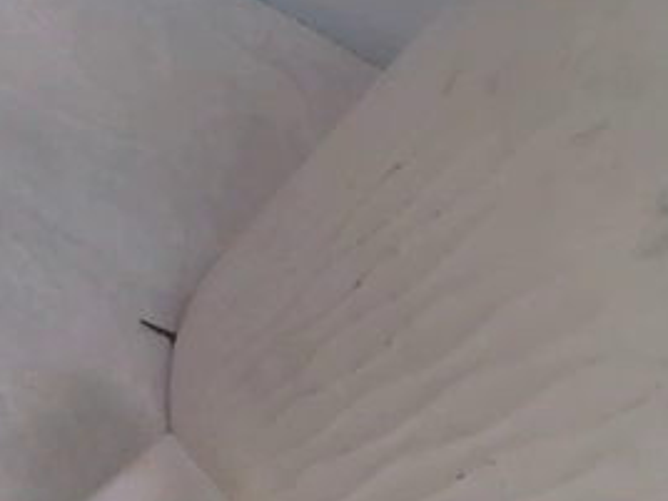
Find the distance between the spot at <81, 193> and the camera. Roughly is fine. 16 in.
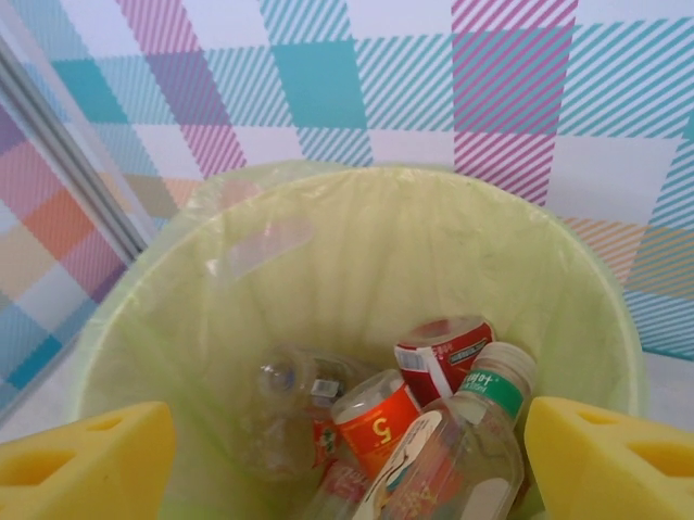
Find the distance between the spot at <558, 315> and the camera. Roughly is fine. 9 in.
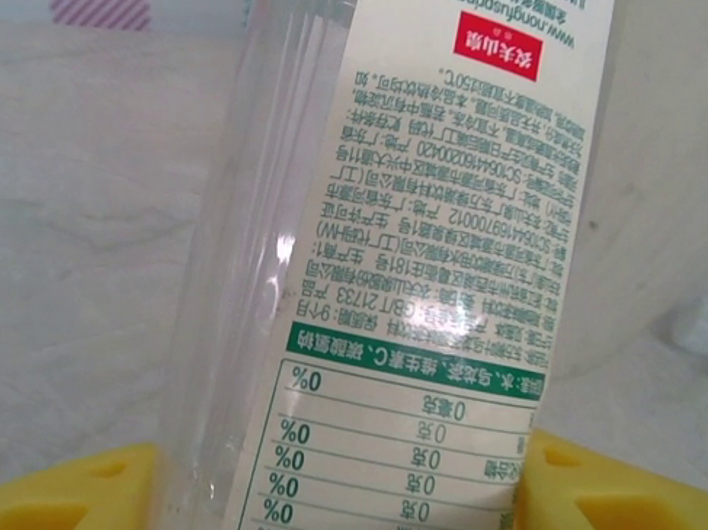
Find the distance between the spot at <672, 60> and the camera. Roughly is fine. 7 in.
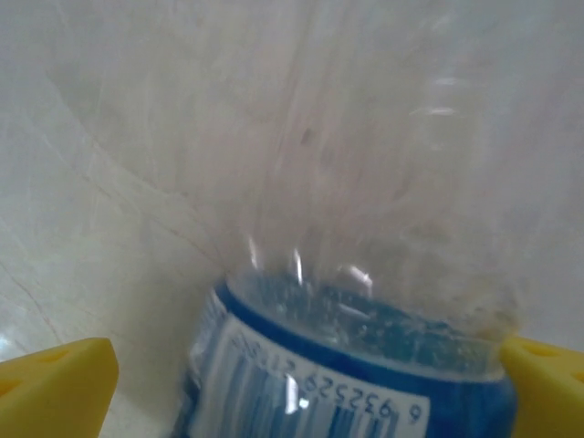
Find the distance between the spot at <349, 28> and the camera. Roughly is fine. 4 in.
